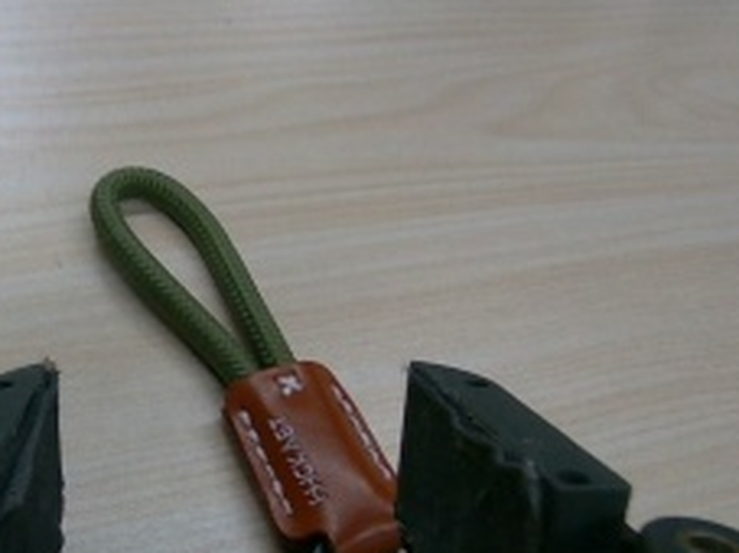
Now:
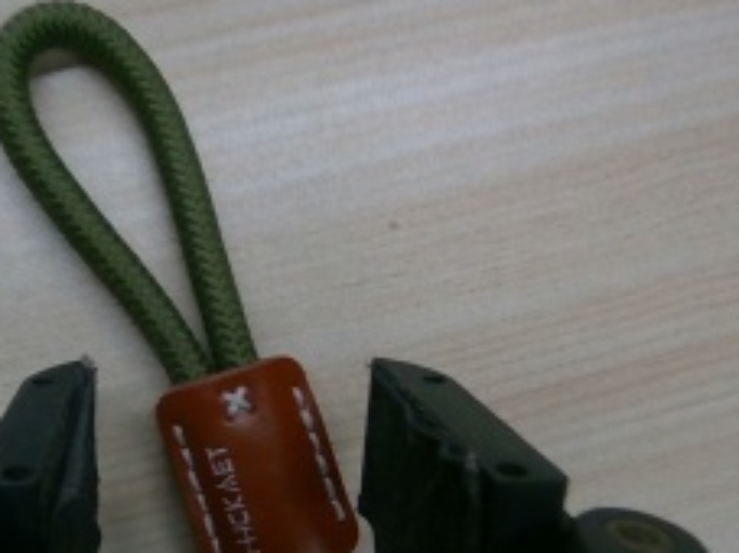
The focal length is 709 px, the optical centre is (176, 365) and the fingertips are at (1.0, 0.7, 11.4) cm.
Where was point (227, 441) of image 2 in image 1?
[285, 412]
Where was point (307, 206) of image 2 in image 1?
[339, 291]
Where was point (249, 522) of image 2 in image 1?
[312, 472]
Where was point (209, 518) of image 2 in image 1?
[278, 482]
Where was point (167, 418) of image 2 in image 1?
[233, 407]
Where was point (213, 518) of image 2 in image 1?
[280, 481]
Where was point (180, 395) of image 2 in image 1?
[242, 385]
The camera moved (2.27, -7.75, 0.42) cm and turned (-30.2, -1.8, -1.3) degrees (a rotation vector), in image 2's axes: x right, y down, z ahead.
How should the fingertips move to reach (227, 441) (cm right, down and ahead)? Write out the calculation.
Same point in image 1: (285, 412)
Lens distortion: small
Without the rotation = (285, 412) rotated by (30.2, 1.8, 1.3) degrees = (326, 15)
Parallax in y = 15 − 441 = -426 px
Pixels from centre = 15 − 365 = -350 px
Depth = (focal length × move down − pixels from centre × move ahead) / parallax = (709 × (-7.75) − (-350) × 0.42) / (-426) = (-5494.75 − (-147)) / (-426) = -5347.75 / (-426) = 12.6 cm
Right of the camera = (x − centre x) × depth / focal length = (227 − 176) × 12.6 / 709 = 0.9 cm
Down from the camera = (y − centre y) × depth / focal length = (441 − 365) × 12.6 / 709 = 1.4 cm
Offset = (right, down, depth) − fingertips = (0.9, 1.4, 12.6) − (1.0, 0.7, 11.4) = (-0.1, 0.7, 1.2) cm
Between the fingers? maybe
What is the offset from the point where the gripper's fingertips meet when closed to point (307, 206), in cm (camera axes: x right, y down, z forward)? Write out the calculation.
Same point in image 1: (339, 291)
Lens distortion: small
Without the rotation = (339, 291) rotated by (30.2, 1.8, 1.3) degrees = (411, -151)
Parallax in y = -151 − 206 = -357 px
Pixels from centre = -151 − 365 = -516 px
Depth = (focal length × move down − pixels from centre × move ahead) / parallax = (709 × (-7.75) − (-516) × 0.42) / (-357) = (-5494.75 − (-216.72)) / (-357) = -5278.03 / (-357) = 14.8 cm
Right of the camera = (x − centre x) × depth / focal length = (307 − 176) × 14.8 / 709 = 2.7 cm
Down from the camera = (y − centre y) × depth / focal length = (206 − 365) × 14.8 / 709 = -3.3 cm
Offset = (right, down, depth) − fingertips = (2.7, -3.3, 14.8) − (1.0, 0.7, 11.4) = (1.7, -4.0, 3.4) cm
Between the fingers? no
